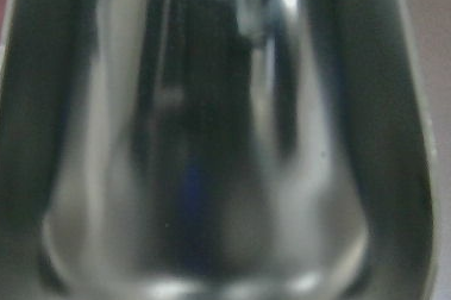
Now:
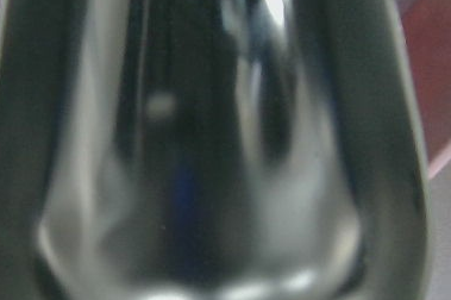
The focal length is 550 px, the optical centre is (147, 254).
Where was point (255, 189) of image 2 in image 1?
moved
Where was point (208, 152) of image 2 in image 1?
moved
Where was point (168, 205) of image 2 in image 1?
moved
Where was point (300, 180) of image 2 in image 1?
moved
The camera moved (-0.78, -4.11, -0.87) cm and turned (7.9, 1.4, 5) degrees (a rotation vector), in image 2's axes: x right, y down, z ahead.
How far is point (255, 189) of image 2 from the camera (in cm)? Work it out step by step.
Same point in image 1: it moved, so can't triangulate
Depth by eye ≈ 12.5 cm
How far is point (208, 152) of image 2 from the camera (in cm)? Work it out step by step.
Same point in image 1: it moved, so can't triangulate
Depth by eye ≈ 12.6 cm
